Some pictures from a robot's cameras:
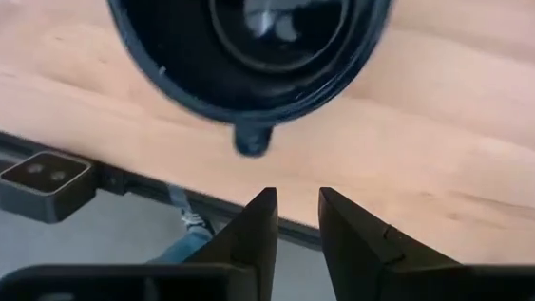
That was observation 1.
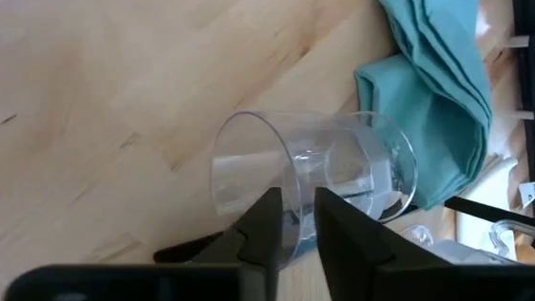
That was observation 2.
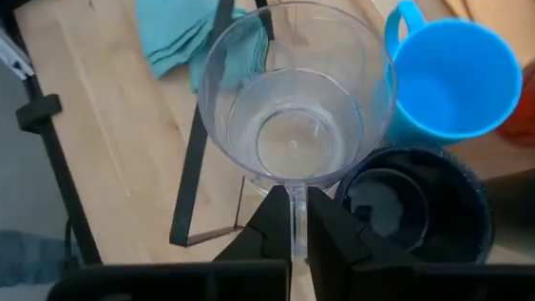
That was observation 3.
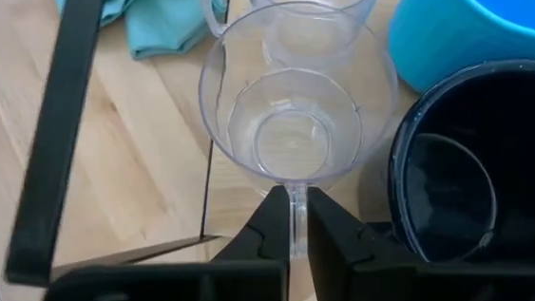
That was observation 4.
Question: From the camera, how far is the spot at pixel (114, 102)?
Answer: roughly 27.3 centimetres

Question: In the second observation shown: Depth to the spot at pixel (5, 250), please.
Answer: roughly 12.4 centimetres

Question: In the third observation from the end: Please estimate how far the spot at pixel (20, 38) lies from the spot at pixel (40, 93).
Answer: roughly 2.0 centimetres

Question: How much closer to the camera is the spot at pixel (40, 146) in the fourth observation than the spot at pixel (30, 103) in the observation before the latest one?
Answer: 32.9 centimetres

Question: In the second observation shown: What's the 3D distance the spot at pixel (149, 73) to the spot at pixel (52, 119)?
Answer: roughly 4.3 centimetres

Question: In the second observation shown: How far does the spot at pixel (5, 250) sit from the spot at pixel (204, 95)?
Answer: roughly 10.4 centimetres

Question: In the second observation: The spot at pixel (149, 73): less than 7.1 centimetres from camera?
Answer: no

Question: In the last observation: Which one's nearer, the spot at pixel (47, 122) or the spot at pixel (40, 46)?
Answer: the spot at pixel (47, 122)

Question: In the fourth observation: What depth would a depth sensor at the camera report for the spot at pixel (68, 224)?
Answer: roughly 25.6 centimetres

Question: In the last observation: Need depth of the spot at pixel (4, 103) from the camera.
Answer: roughly 28.0 centimetres

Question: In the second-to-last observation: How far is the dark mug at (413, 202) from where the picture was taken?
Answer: roughly 27.8 centimetres

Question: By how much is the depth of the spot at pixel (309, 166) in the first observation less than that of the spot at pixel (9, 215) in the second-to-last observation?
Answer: 110.2 centimetres

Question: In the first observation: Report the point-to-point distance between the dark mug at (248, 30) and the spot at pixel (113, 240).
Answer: roughly 152.7 centimetres

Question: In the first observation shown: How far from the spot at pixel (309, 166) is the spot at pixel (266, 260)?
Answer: roughly 15.6 centimetres

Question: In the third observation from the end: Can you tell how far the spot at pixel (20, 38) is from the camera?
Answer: roughly 11.4 centimetres

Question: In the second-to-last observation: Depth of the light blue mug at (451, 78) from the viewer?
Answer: roughly 23.6 centimetres

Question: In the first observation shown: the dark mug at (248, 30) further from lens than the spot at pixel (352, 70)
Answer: yes

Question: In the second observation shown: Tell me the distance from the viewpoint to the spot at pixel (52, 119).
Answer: roughly 12.4 centimetres

